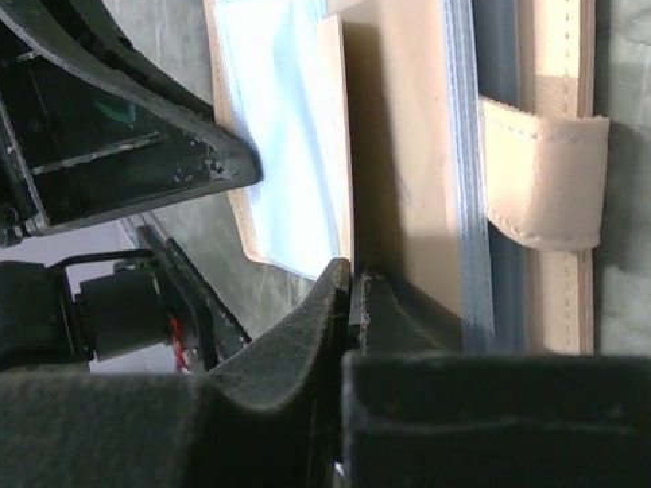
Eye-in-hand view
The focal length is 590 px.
How far are the fingers' ends from the tan card holder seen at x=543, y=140?
=> That's about 7.0 centimetres.
